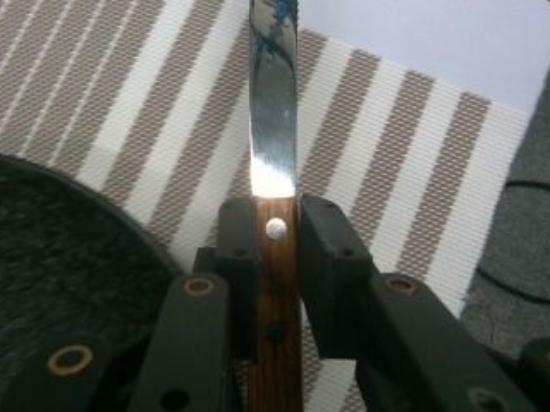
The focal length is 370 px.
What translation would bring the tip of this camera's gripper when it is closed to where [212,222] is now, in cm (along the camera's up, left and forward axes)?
(0.0, 2.2, 2.6)

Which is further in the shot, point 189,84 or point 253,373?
point 189,84

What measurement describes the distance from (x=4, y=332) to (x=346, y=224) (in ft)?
0.39

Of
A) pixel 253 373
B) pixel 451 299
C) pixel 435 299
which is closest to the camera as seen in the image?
pixel 435 299

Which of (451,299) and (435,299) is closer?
(435,299)

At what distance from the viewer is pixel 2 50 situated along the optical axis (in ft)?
0.47

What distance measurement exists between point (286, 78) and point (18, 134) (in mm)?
111

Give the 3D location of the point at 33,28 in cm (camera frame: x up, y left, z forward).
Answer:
(7.4, 10.0, 14.6)

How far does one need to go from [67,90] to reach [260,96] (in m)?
0.09

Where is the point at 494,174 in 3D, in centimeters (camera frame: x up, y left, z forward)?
(1.2, -8.2, 14.9)

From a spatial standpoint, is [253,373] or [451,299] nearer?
[253,373]

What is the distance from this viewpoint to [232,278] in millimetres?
75

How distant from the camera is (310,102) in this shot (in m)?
0.15

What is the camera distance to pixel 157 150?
5.55 inches

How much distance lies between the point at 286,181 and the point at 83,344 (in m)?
0.06

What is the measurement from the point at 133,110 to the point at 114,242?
0.06 metres

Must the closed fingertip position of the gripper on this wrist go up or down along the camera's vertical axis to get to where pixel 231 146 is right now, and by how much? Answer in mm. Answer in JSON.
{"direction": "up", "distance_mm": 29}

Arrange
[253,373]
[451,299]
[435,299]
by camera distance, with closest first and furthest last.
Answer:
[435,299], [253,373], [451,299]

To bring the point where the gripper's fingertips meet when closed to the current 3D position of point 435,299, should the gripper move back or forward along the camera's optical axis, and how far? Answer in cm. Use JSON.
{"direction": "back", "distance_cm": 4.3}

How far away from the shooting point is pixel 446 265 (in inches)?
5.60

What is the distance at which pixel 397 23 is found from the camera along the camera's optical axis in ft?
0.51

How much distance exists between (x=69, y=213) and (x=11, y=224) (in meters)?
0.02

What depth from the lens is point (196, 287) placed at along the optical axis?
0.07m

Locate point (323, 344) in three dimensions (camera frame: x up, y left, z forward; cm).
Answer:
(-2.9, -1.0, 8.0)

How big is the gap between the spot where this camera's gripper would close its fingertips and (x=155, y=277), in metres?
0.04

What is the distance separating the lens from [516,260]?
407mm

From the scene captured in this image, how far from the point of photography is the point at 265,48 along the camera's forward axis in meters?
0.10
